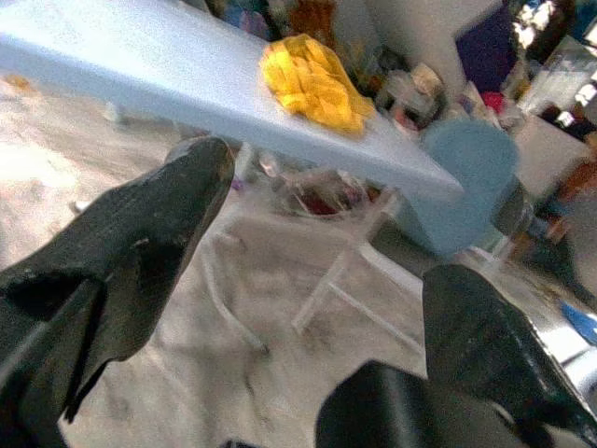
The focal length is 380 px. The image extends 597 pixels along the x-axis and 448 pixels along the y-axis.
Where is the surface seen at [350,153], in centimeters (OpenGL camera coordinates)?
(8.1, 9.9, -56.6)

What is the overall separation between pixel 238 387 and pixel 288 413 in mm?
138

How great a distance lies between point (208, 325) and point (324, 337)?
0.365m

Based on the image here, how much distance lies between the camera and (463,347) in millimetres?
79

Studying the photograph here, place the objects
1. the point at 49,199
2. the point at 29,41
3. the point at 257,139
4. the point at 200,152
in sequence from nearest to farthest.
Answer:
the point at 200,152 < the point at 29,41 < the point at 257,139 < the point at 49,199

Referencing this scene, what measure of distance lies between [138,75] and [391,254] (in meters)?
0.787

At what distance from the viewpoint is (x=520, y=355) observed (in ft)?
0.219

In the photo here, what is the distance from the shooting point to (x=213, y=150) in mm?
88

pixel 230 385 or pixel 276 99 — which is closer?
pixel 276 99

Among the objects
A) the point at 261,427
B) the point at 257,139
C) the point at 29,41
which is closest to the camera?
the point at 29,41

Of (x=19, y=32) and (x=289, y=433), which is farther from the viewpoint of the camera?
(x=289, y=433)

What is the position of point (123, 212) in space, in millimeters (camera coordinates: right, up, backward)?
(-28, 1, -62)

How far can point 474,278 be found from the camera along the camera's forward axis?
0.091 m

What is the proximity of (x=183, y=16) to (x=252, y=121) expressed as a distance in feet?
1.999

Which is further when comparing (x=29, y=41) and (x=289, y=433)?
(x=289, y=433)

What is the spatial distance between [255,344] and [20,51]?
0.822 meters

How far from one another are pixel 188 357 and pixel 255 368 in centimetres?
17.0

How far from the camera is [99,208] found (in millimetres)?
63

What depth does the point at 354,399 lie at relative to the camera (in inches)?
2.20

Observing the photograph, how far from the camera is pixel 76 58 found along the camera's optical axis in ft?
1.320

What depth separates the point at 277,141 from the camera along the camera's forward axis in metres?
0.519

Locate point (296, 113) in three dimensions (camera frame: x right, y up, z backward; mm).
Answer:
(0, 166, -591)

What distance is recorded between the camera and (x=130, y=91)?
431mm
